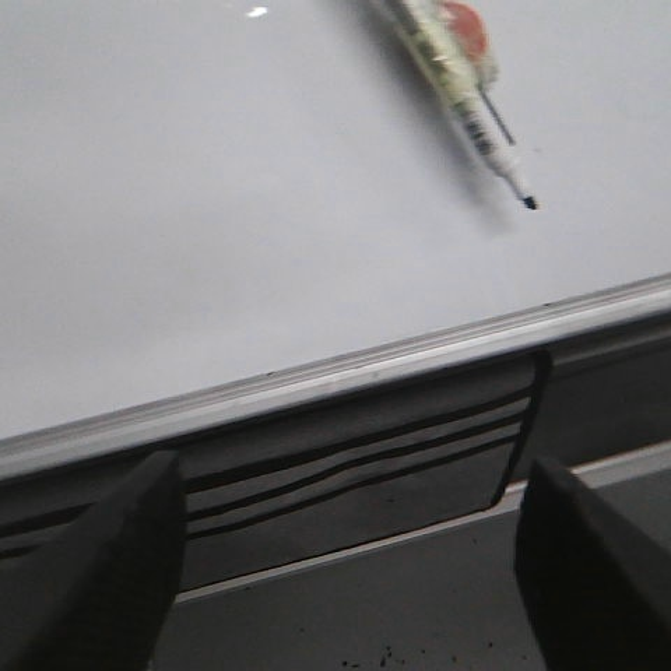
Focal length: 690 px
What up/down adjustment of the end effector, in its own frame, centers it on the marker?
3.0 inches up.
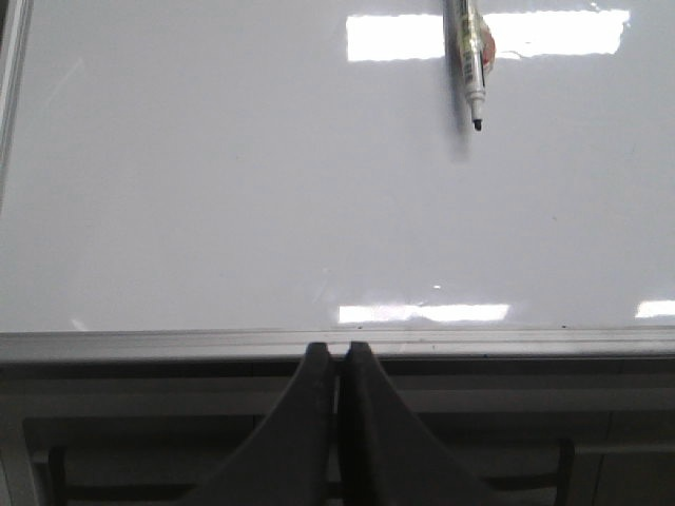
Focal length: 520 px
What up/down adjustment of the end effector, in its own frame, centers it on the marker?
2.7 inches up.
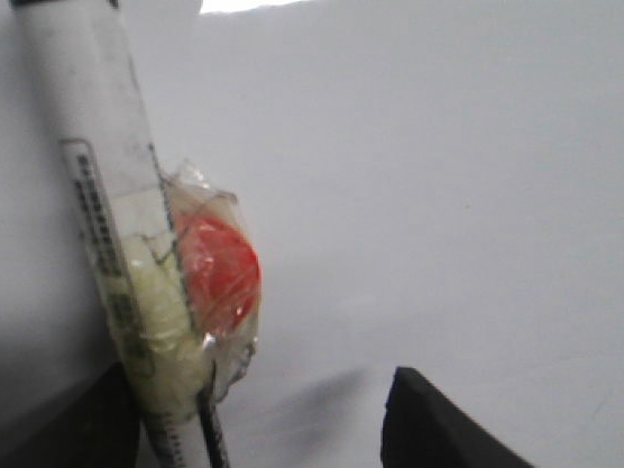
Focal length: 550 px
What up/down adjustment of the end effector, in its own frame, centers it on the marker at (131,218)?
1.8 inches up.
